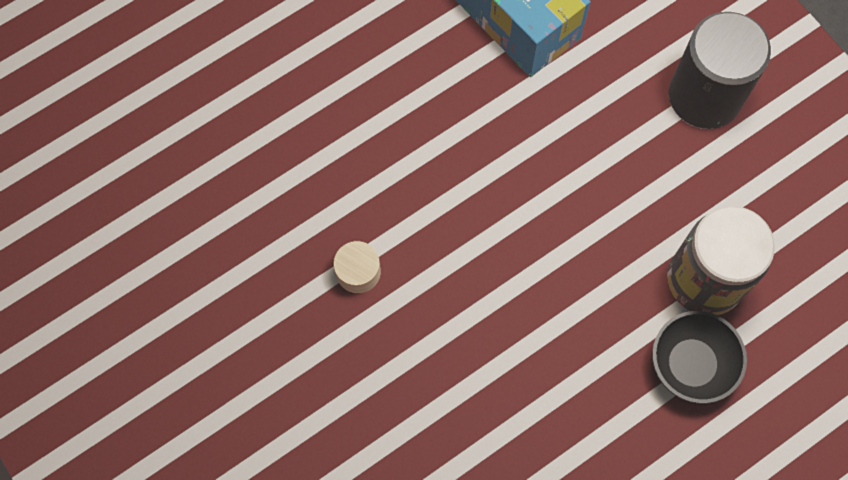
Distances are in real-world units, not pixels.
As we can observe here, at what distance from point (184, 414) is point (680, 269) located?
18.55 inches

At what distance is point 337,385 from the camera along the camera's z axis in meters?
1.082

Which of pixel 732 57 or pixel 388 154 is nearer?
pixel 732 57

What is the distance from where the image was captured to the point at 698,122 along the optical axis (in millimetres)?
1143

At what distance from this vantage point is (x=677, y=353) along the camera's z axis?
1084 mm

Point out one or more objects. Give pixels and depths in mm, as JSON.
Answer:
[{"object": "bowl", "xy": [699, 357], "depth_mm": 1083}, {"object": "cylinder", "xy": [357, 267], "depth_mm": 1086}]

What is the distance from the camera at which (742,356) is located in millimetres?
1056

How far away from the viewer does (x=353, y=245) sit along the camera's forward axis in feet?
3.584

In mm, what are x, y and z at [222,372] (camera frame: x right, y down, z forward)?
(-187, 123, 1086)

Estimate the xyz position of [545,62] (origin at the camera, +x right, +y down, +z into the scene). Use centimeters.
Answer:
(12.2, -17.8, 116.9)

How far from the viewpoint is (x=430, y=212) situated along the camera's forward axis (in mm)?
1133

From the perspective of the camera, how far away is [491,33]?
1182mm

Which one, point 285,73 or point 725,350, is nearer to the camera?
point 725,350

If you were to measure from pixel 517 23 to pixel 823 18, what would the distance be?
1.152 m

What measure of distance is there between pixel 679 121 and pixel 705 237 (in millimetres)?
196

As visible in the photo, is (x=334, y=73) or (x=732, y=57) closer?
(x=732, y=57)

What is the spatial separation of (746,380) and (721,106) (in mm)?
257

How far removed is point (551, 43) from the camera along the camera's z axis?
44.68 inches
